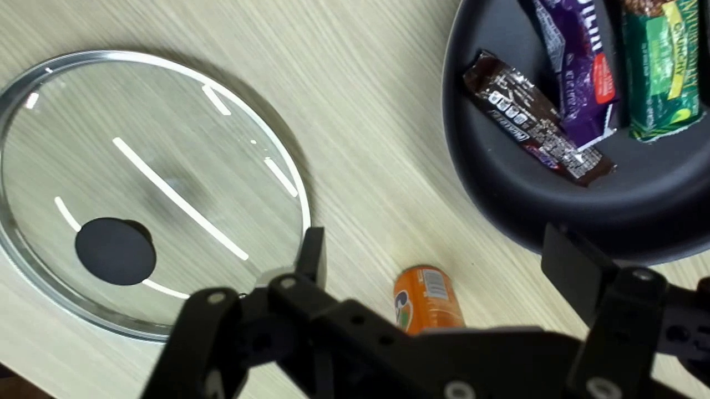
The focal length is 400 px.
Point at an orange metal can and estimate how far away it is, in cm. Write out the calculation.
Position in the image: (427, 302)
Edges: (394, 303), (454, 294)
Apparent size = sqrt((454 - 394)**2 + (303 - 294)**2) = 61 px
Actual size ~ 5.3 cm
Distance = focal length * actual size / apparent size = 400 * 5.3 / 61 = 34.8 cm
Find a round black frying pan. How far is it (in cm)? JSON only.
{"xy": [654, 177], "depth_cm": 33.2}
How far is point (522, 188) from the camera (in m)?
0.332
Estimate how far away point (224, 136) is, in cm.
33.0
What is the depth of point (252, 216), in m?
0.359
